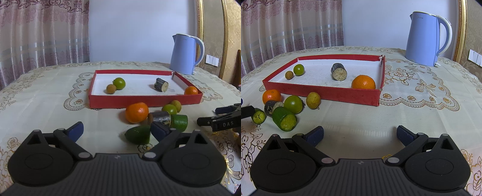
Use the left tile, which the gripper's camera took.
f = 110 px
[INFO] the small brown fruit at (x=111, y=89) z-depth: 0.293m
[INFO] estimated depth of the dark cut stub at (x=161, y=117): 0.179m
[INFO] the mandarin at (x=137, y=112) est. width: 0.044m
